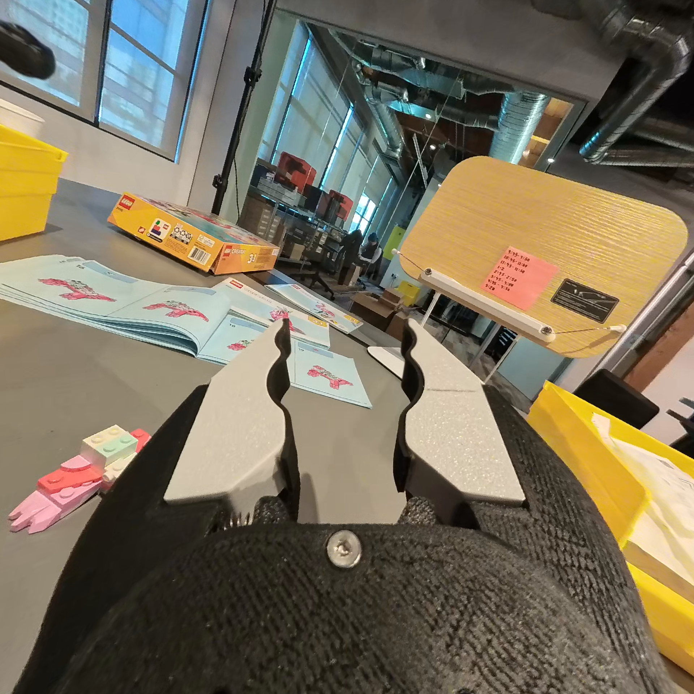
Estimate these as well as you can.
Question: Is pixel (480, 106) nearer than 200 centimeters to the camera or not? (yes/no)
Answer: no

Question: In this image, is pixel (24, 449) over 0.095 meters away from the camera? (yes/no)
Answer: yes

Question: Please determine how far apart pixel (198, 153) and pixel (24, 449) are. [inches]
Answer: 155.0

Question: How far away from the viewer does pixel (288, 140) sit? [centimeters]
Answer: 419.1

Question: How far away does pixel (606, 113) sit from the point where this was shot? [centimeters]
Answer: 244.8

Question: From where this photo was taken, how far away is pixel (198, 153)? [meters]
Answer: 3.134

